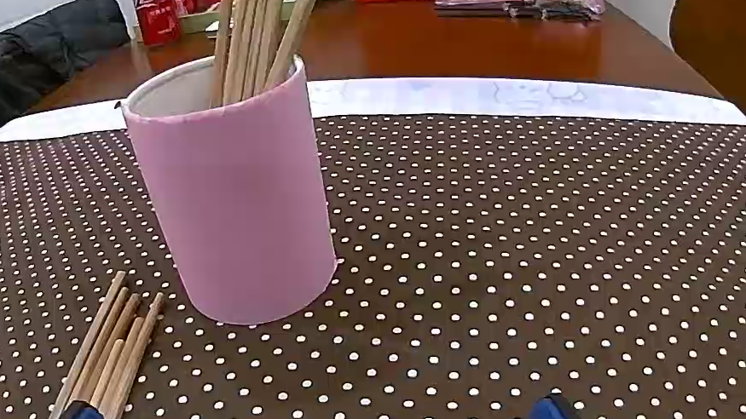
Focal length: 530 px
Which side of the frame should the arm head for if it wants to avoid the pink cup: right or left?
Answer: Right.
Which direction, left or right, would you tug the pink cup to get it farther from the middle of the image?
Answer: Left.
